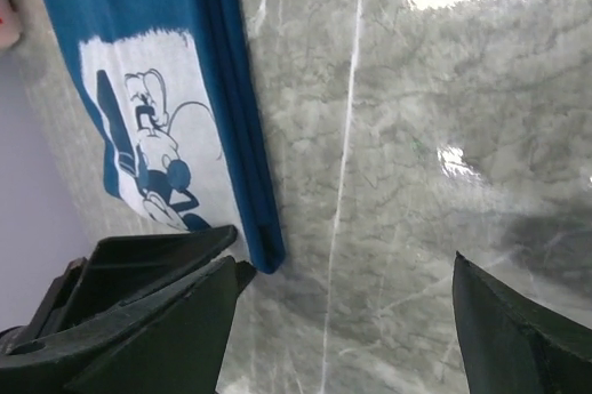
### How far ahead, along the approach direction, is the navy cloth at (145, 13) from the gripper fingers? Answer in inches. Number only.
6.1

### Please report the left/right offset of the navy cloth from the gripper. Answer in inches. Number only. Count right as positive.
-4.4

